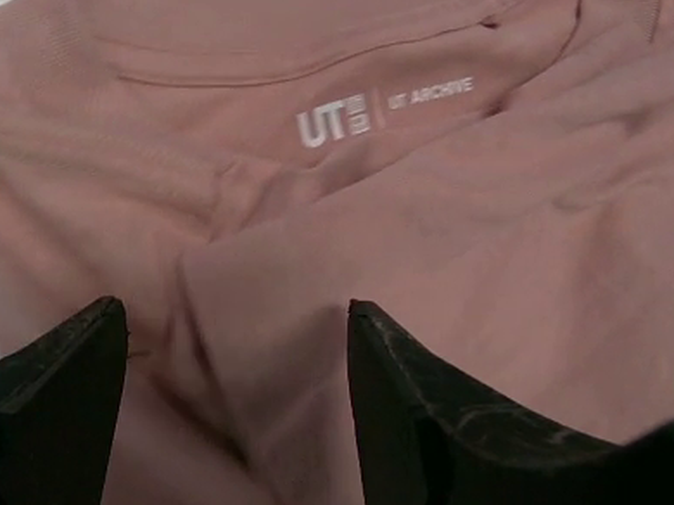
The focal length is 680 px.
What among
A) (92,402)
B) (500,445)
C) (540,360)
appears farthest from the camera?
(540,360)

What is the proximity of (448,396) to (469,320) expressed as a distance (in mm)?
93

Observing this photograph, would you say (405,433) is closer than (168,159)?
Yes

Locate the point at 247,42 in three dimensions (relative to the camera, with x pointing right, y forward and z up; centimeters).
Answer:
(-2.5, 18.8, 5.9)

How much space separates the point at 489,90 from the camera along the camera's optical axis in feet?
0.681

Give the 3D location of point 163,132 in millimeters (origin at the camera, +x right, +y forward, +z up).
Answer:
(-46, 177, 32)

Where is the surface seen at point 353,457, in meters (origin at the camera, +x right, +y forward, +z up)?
(0.004, 0.162, -0.048)

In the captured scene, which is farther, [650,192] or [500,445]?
[650,192]

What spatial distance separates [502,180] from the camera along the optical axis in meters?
0.179

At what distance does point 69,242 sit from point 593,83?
14.4cm

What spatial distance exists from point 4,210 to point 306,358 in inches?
3.31

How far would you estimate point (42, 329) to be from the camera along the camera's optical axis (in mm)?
161

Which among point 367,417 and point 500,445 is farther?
point 367,417

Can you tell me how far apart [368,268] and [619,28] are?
11.9 cm

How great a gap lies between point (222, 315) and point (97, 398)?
0.044m

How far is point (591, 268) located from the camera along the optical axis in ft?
0.643

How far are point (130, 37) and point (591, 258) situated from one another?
14.1cm

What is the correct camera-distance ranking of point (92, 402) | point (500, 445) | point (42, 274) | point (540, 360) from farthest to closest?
1. point (540, 360)
2. point (42, 274)
3. point (92, 402)
4. point (500, 445)

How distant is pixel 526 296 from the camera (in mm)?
190

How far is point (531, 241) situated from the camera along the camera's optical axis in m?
0.189

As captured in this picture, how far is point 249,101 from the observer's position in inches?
7.36

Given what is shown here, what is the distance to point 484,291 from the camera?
18.5cm

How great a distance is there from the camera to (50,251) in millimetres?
162
